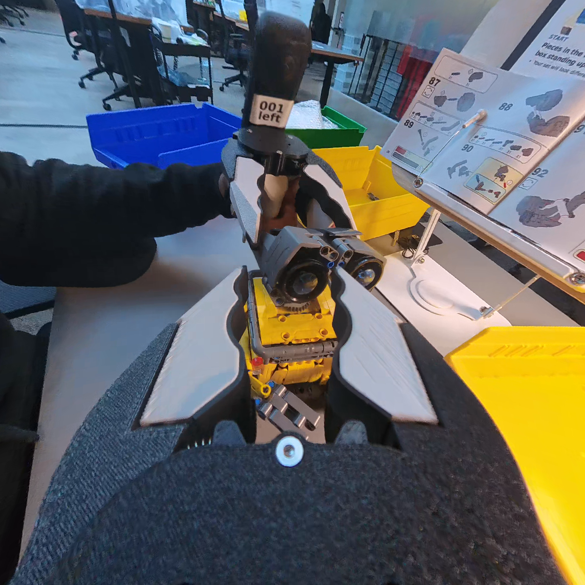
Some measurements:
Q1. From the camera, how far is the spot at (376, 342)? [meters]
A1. 0.084 meters

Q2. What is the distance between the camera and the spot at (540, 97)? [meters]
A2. 0.248 meters

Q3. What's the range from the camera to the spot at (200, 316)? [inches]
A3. 3.8 inches

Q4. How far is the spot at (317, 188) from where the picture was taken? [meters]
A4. 0.230 meters

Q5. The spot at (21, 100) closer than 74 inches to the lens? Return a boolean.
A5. false

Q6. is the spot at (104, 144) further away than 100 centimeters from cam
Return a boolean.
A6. false

